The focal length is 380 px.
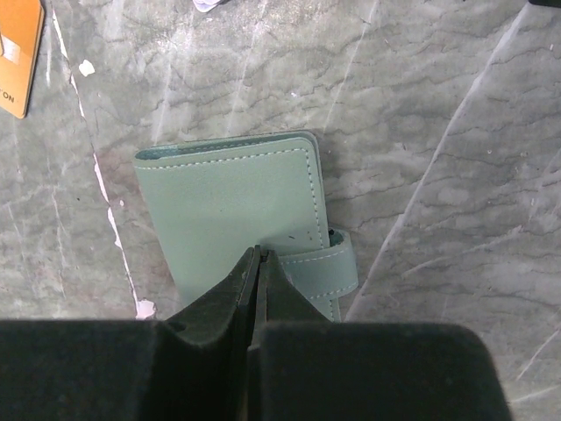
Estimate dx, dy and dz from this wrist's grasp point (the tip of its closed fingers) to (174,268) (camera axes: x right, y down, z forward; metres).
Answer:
(-0.039, 0.008, 0.018)

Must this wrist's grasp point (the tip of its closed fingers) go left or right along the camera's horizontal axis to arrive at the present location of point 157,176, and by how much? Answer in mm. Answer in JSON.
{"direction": "left", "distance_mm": 41}

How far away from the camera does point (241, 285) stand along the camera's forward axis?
4.00 inches

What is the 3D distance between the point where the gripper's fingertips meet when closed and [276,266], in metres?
0.028

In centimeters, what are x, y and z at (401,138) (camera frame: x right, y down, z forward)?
(4.3, -2.5, 13.4)

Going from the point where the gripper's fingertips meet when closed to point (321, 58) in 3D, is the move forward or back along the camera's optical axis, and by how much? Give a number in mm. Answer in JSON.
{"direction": "back", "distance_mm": 20}

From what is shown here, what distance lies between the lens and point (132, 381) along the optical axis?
3.0 centimetres

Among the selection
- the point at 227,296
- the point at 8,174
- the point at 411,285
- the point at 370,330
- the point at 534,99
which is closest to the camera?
the point at 370,330

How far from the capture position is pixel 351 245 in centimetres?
15.1

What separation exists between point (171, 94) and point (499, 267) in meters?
0.143

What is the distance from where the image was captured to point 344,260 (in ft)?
0.494

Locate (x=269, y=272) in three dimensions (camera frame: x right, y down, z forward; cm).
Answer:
(-0.3, 1.8, 11.4)

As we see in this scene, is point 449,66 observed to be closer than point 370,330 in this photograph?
No

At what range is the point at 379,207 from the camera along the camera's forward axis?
0.484 feet

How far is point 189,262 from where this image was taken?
6.49 inches

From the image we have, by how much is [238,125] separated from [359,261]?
0.245 ft

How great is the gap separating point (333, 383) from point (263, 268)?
0.296 ft

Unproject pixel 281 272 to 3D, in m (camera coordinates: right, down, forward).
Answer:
(0.000, 0.019, 0.115)

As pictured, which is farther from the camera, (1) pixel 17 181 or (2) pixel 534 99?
(1) pixel 17 181

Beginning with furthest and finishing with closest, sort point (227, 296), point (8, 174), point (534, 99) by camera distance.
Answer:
point (8, 174) → point (534, 99) → point (227, 296)

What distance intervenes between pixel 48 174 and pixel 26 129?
0.074 ft

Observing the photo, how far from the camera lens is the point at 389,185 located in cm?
14.2

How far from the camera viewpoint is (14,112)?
17.0 centimetres

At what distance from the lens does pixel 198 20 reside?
13.3 centimetres

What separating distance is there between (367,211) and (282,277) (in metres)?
0.056

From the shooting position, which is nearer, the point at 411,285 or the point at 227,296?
the point at 227,296

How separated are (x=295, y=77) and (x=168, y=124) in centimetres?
5.7
